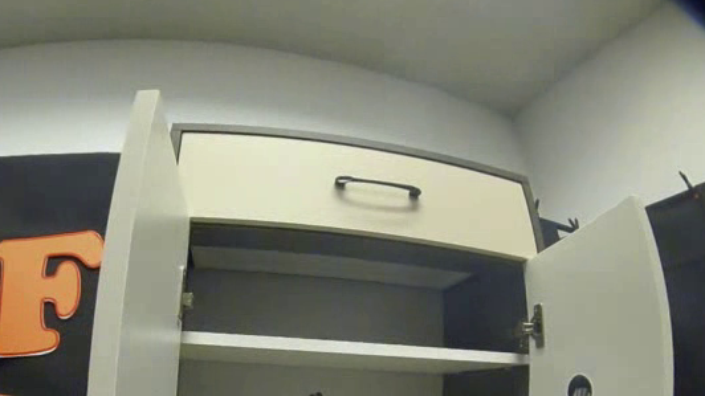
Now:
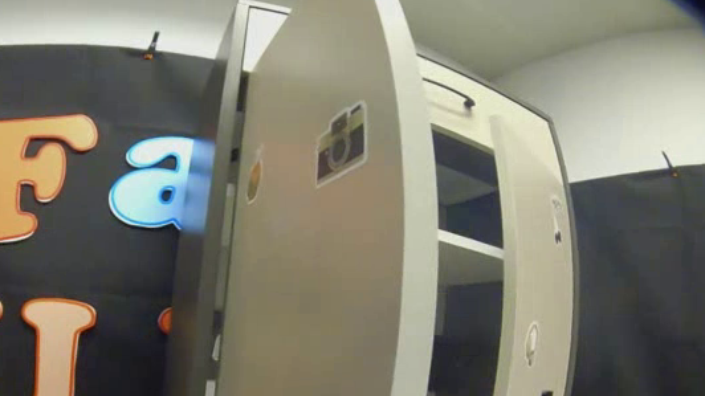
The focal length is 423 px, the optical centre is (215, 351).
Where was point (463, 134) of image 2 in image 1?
[401, 233]
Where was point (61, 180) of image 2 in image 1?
[77, 297]
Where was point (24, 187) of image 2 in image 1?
[46, 304]
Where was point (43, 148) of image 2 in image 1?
[60, 266]
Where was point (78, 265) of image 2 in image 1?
hidden
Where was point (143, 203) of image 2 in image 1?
hidden
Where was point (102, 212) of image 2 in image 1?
hidden
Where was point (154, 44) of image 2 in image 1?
hidden
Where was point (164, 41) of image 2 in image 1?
hidden
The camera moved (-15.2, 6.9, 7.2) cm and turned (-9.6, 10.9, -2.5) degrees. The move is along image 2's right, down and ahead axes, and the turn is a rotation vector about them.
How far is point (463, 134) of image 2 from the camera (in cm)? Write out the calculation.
Same point in image 1: (401, 233)
Lens distortion: too large to triangulate
Estimated depth ≈ 39.6 cm
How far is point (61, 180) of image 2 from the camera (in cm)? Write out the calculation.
Same point in image 1: (77, 297)
Lens distortion: too large to triangulate
Estimated depth ≈ 66.6 cm
